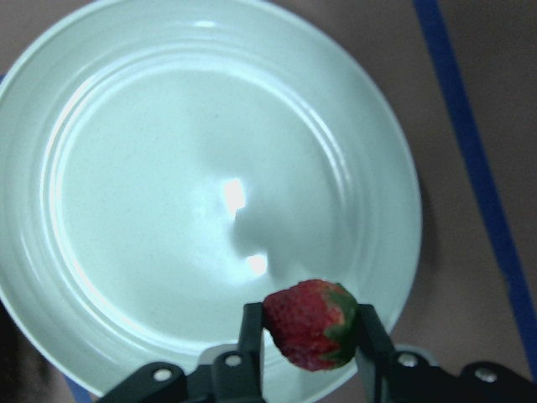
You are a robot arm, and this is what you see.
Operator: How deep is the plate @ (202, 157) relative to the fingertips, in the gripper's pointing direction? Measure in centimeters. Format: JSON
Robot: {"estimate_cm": 3.6}
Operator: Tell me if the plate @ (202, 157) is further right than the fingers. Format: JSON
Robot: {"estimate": false}
